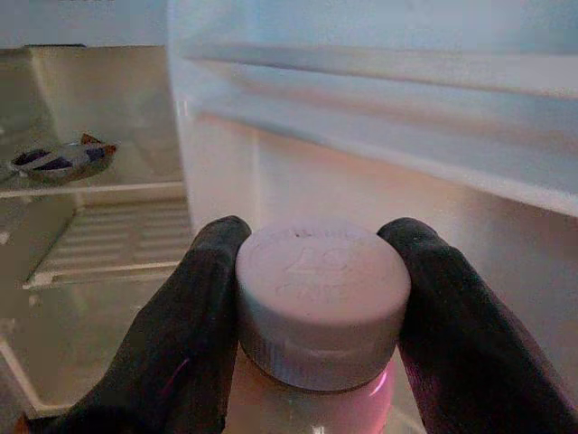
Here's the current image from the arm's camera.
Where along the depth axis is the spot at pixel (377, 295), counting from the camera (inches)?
Around 2.8 in
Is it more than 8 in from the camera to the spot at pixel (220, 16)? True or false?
True
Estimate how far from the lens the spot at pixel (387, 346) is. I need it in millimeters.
Around 73 mm
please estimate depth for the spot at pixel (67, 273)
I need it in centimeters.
Around 64.0 cm
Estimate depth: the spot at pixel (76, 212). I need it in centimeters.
Around 79.7 cm
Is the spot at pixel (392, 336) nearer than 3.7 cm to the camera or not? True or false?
False
